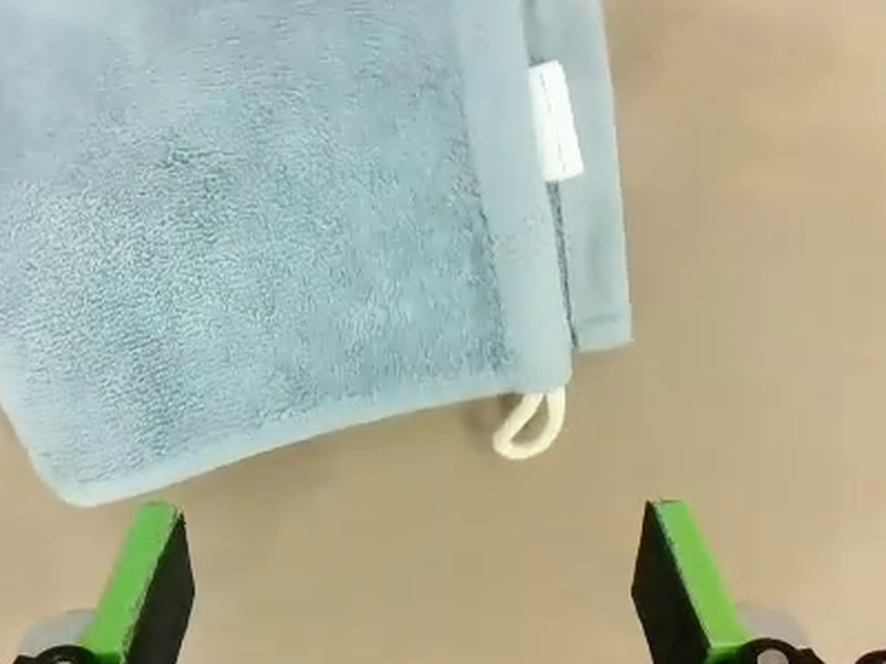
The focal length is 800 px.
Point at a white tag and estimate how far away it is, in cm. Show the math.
Position in the image: (561, 158)
Edges: (543, 64), (564, 180)
Apparent size = sqrt((564 - 543)^2 + (180 - 64)^2) = 118 px
Real size: about 3.2 cm
Depth = focal length * real size / apparent size = 800 * 3.2 / 118 = 21.7 cm
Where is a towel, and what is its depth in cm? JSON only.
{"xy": [207, 27], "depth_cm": 18.8}
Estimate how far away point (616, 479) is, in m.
0.258
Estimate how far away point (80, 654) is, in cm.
9.4
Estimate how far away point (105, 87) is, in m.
0.190
